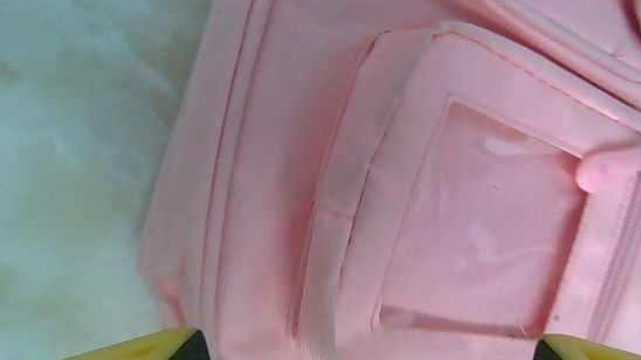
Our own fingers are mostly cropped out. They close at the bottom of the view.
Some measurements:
Which side of the fingers is the backpack at column 456, row 146 on, and how far over in mm?
Answer:
Right: 28 millimetres.
In the direction the gripper is pointing, how far off is the backpack at column 456, row 146 in mm?
Answer:
About 70 millimetres.
Which way, up or down in its own camera frame, should the end effector shift to point directly at the backpack at column 456, row 146?
Answer:
Up.
